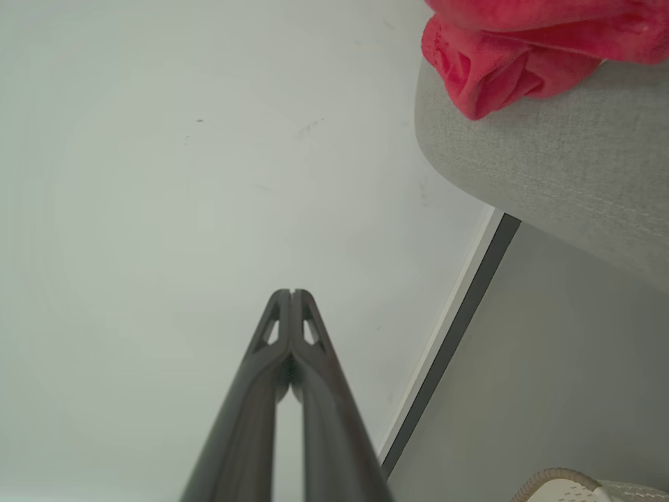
Need depth of the seat located at (603,167) from the camera. I need it in millimeters. Reply in plain English. -> About 193 mm from the camera.
Need depth of pixel (428,306) from the camera. I need it in millimeters. Reply in plain English. -> About 725 mm from the camera.
Need depth of the clothing located at (520,49) from the camera. I need it in millimeters. Reply in plain English. -> About 178 mm from the camera.
Need depth of pixel (270,168) from the camera. I need it in millimeters. Reply in plain English. -> About 559 mm from the camera.
Need depth of pixel (67,404) from the camera. I need it in millimeters. Reply in plain English. -> About 658 mm from the camera.
Need depth of pixel (277,278) from the camera. I need it in millimeters. Reply in plain English. -> About 635 mm from the camera.
